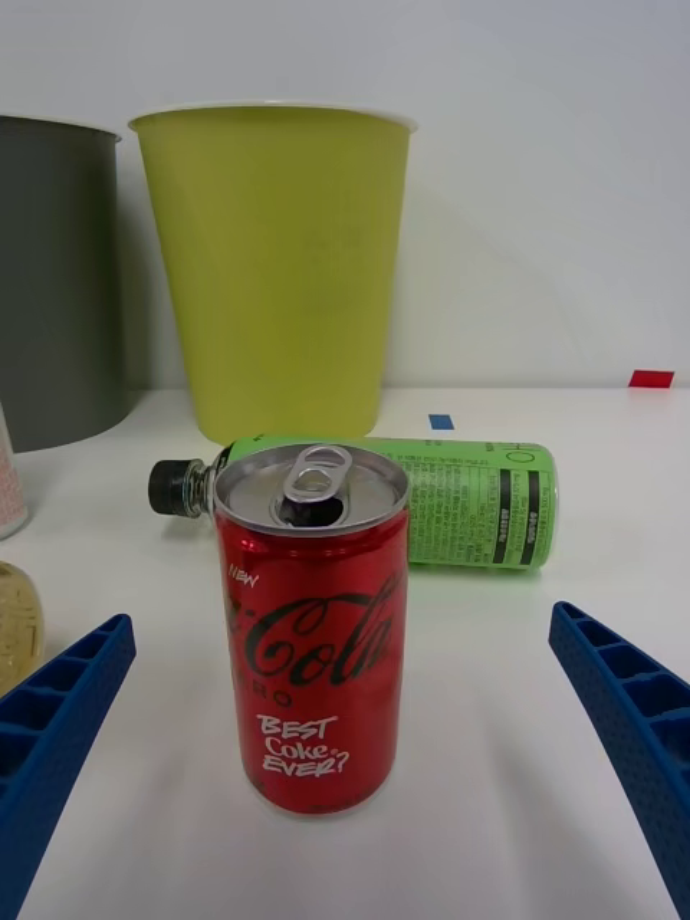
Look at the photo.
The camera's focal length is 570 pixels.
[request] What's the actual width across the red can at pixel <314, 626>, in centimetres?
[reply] About 4.9 cm.
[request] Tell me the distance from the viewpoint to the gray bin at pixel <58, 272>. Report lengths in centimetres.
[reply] About 40.4 cm.
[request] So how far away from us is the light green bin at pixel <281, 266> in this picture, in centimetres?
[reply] About 36.8 cm.
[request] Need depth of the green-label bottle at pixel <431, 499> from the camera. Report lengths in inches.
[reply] About 10.4 in.
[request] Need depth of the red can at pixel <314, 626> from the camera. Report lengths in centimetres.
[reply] About 13.9 cm.
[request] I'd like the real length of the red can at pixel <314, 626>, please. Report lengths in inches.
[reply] About 4.3 in.
